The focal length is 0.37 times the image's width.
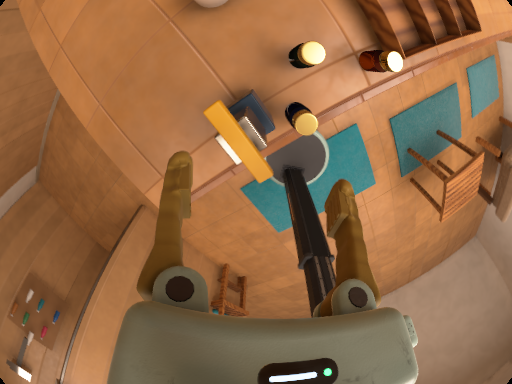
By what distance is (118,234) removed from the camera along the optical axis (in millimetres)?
1886

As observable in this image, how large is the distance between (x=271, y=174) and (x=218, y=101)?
0.076m

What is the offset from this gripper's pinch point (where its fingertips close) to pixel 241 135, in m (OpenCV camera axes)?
(-0.017, -0.037, 0.010)

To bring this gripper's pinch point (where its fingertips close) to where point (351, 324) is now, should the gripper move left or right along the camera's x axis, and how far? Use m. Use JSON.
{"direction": "right", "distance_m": 0.020}

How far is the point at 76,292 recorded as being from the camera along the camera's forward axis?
54.93 inches

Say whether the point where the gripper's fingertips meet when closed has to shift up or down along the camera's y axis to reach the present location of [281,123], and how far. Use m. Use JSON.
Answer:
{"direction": "up", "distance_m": 0.099}

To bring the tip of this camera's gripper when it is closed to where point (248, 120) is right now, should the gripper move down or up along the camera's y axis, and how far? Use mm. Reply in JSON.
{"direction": "up", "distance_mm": 50}

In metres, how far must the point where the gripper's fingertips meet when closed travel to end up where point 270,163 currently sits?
1.018

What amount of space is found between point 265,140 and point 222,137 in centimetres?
3.7

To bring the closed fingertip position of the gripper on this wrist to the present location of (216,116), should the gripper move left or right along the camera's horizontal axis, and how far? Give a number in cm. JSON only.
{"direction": "left", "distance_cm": 3.6}

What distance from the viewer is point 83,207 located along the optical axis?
1.659 m

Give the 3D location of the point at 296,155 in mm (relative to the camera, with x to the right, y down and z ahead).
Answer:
(241, -217, 1103)

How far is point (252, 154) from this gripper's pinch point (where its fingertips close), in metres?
0.031

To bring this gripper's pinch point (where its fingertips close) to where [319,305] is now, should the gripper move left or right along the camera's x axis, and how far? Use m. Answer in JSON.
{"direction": "right", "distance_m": 0.023}

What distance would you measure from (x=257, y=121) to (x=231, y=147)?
0.048 m

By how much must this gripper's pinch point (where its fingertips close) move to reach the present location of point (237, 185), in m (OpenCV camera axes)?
(-0.149, -0.042, 1.333)

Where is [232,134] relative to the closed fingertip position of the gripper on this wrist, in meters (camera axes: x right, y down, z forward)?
(-0.024, -0.037, 0.010)

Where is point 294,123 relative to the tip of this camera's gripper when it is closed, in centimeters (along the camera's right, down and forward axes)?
(4.0, -7.3, 7.6)

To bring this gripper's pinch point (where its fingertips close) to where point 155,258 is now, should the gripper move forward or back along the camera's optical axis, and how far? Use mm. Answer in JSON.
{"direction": "back", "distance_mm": 76}

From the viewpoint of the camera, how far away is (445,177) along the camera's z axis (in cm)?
82.1
